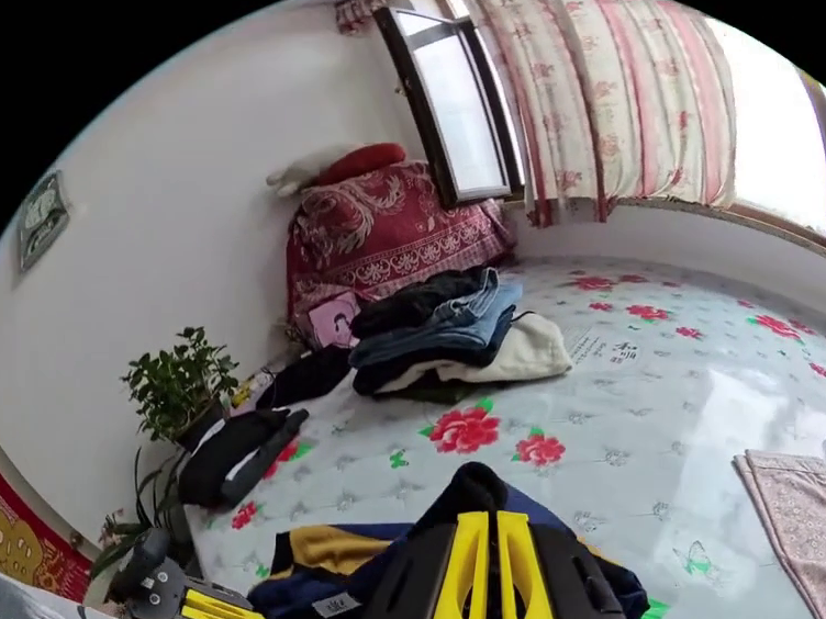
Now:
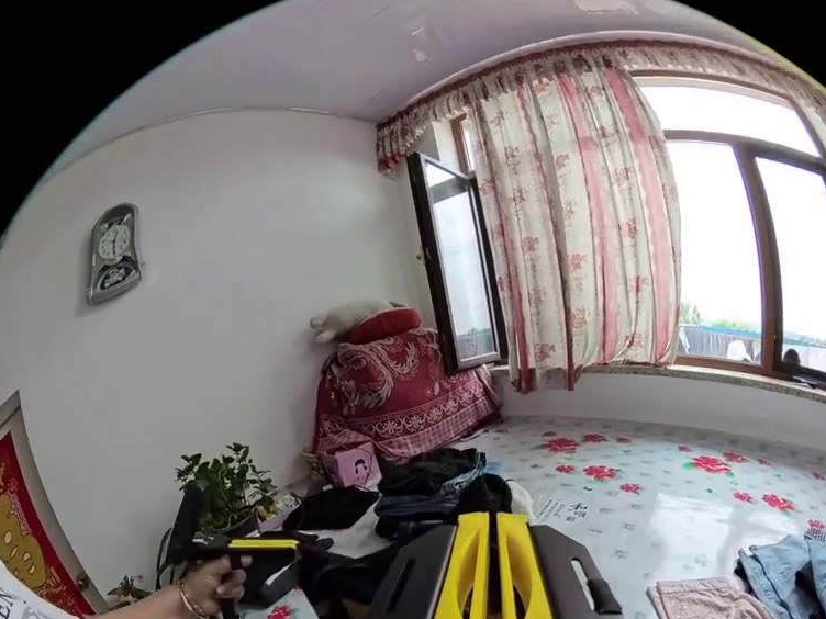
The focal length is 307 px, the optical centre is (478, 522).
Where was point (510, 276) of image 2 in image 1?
[518, 100]
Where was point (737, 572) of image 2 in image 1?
out of view
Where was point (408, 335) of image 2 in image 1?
[389, 168]
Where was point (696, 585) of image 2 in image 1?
[793, 463]
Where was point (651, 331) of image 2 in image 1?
[701, 170]
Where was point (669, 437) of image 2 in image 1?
[725, 289]
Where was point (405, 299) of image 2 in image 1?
[384, 135]
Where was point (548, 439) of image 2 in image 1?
[576, 277]
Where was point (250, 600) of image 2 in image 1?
[213, 503]
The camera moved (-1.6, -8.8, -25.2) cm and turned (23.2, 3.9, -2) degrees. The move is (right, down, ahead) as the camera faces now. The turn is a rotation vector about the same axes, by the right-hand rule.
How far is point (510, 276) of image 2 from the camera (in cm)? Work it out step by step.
In image 1: (518, 100)
Lens distortion: too large to triangulate
Depth: about 155.5 cm
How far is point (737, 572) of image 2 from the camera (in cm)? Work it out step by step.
In image 1: out of view, so can't triangulate
Depth: about 69.6 cm
